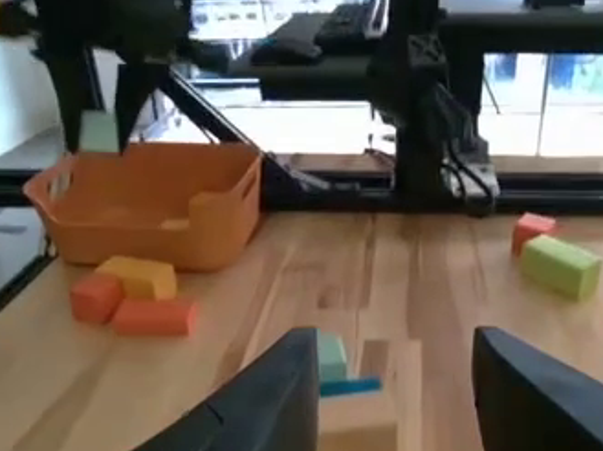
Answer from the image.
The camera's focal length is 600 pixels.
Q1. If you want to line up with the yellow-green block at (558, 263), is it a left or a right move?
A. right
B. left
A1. A

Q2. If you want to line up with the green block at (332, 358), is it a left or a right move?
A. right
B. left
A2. B

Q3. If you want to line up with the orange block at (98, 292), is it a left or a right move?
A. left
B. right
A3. A

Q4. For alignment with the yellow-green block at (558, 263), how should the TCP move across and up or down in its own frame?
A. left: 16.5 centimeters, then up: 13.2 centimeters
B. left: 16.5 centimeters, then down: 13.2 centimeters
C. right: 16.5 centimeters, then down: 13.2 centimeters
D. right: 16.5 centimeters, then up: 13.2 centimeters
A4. C

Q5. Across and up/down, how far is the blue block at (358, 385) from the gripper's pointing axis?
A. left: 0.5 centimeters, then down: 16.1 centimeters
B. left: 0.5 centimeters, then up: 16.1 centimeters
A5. A

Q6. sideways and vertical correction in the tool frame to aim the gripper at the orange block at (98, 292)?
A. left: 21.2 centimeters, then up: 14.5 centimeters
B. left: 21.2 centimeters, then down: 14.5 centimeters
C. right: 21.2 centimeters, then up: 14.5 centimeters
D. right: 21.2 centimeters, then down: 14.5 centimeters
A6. B

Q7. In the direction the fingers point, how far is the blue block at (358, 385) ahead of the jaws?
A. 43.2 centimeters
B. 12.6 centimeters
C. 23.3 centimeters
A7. C

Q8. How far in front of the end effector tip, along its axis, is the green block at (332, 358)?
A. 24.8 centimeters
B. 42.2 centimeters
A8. A

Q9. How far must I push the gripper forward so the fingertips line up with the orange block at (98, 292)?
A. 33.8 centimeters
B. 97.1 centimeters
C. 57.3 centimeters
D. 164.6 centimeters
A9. A

